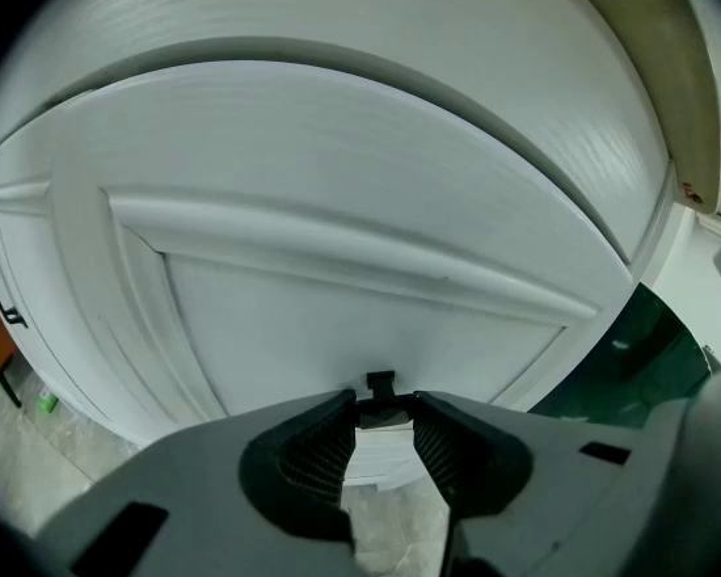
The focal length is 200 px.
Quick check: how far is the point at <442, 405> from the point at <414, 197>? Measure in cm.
8.2 cm
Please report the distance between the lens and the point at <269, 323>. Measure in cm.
9.3 cm
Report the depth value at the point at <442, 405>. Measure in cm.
7.1 cm
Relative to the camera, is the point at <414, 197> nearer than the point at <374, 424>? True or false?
true
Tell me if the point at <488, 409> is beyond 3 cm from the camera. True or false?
true
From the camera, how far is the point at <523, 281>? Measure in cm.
7.7 cm
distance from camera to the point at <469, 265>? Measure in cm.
7.3 cm
